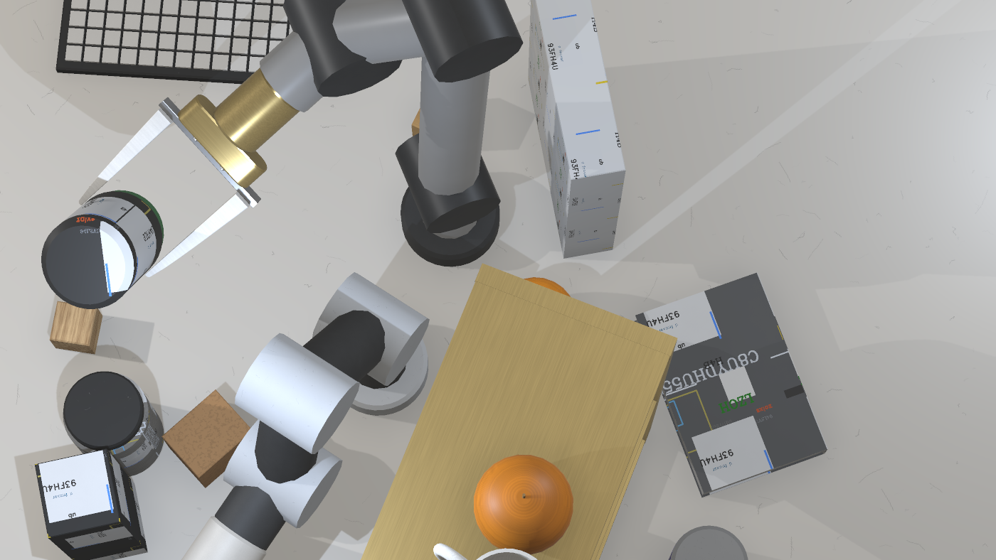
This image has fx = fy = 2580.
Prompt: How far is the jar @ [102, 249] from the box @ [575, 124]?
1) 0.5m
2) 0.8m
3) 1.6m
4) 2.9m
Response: 1)

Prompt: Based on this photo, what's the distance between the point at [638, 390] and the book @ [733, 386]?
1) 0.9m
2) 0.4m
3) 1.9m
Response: 2)

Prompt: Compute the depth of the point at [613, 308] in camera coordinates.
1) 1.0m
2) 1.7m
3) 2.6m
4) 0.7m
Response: 3)

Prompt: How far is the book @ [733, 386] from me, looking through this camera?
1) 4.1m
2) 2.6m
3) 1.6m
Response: 2)

